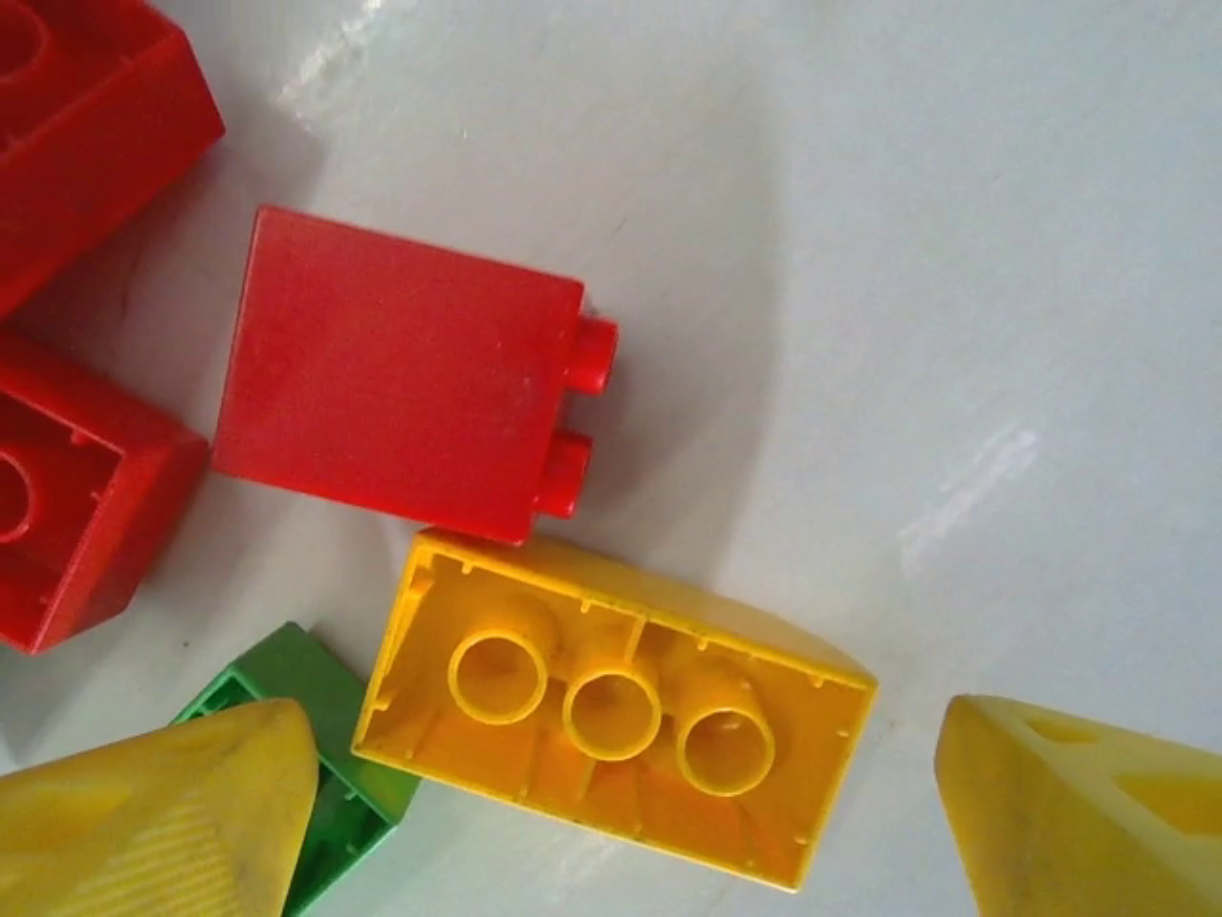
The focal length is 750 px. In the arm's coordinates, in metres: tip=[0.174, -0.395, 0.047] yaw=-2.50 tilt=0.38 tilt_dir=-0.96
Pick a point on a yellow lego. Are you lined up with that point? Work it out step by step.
Yellow lego: at (566, 682)
Where the gripper would land: (623, 717)
Error right in the picture ≈ -0.008 m
Error up in the picture ≈ 0.004 m
Picture right, in the arm's axes = (cos(yaw), sin(yaw)) = (cos(-2.50), sin(-2.50)) = (-0.801, -0.598)
Picture up, in the arm's axes = (-sin(yaw), cos(yaw)) = (0.598, -0.801)
Move = error right · picture right + error up · picture up = -0.008 · (-0.801, -0.598) + 0.004 · (0.598, -0.801) = (0.009, 0.002) m
Target = tip + move = (0.174, -0.395) + (0.009, 0.002) = (0.183, -0.393) m
Distance to move = √(0.009² + 0.002²) = 0.009 m
Lined up (within 0.02 m)? 0.009 < 0.02, so yes
